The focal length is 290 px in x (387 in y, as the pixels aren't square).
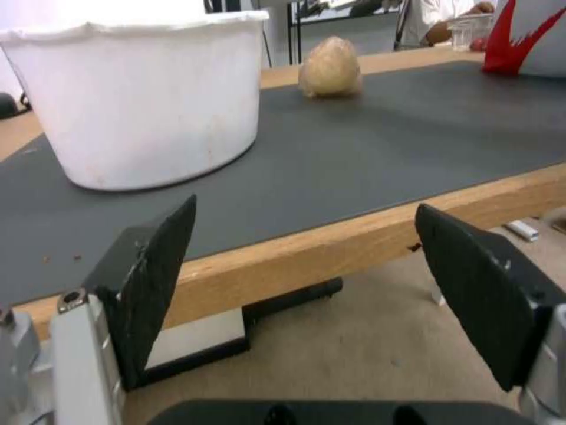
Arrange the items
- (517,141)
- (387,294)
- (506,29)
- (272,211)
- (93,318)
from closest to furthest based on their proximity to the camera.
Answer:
1. (93,318)
2. (272,211)
3. (517,141)
4. (506,29)
5. (387,294)

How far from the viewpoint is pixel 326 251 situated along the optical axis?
0.191m

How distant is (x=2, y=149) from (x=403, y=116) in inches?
20.43

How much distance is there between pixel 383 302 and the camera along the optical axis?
1217 millimetres

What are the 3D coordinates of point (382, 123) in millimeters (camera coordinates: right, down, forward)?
(122, -83, 348)

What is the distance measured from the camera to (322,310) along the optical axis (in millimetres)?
1205

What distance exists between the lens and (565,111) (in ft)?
1.106

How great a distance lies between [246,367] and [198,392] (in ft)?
0.578

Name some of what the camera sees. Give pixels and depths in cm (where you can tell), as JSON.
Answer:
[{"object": "clear plastic tray", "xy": [468, 29]}, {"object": "bowl", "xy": [147, 100], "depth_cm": 20.8}]

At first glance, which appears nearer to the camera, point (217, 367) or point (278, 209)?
point (278, 209)

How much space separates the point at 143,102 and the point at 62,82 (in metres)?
0.056

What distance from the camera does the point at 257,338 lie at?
1130mm

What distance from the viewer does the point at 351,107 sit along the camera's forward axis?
0.410 meters

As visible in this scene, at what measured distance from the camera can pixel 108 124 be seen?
0.698 ft

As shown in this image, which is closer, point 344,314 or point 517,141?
point 517,141

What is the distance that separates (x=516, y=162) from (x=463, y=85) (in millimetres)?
266

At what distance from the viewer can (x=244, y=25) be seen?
0.230m

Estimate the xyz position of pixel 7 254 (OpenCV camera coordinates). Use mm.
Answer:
(-189, 21, 194)
